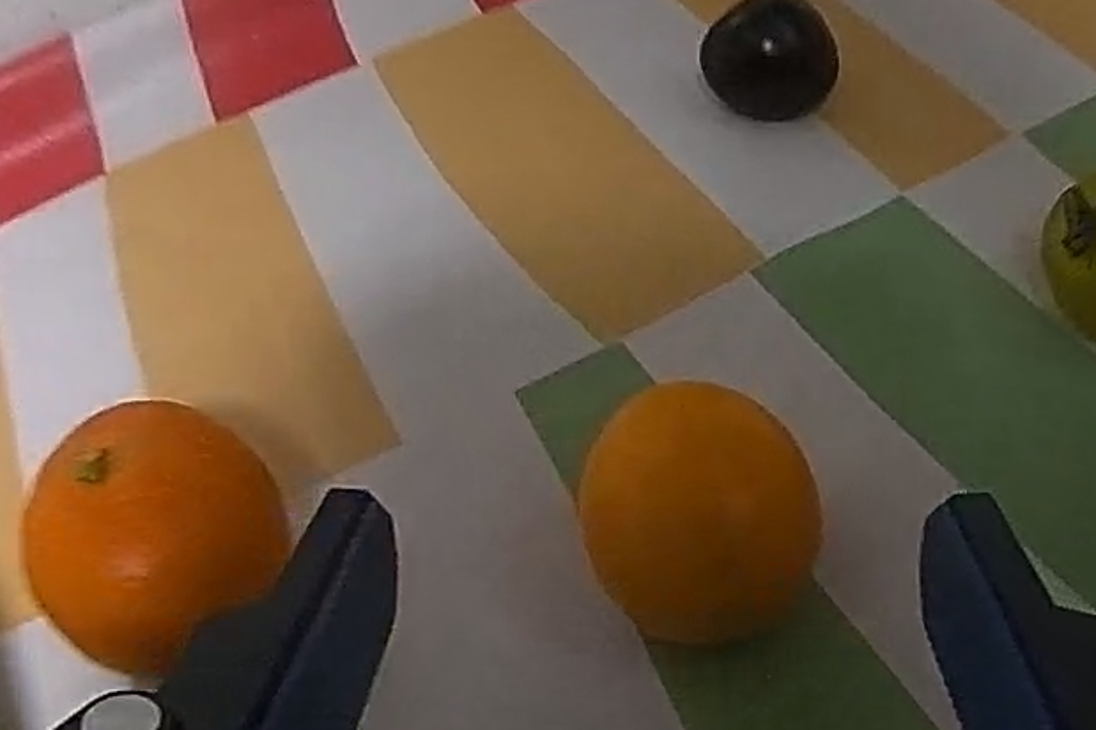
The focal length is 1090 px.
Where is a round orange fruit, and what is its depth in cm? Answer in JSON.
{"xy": [702, 511], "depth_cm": 13.4}
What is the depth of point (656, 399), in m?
0.146
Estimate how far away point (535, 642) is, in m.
0.148
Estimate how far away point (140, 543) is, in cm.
13.1
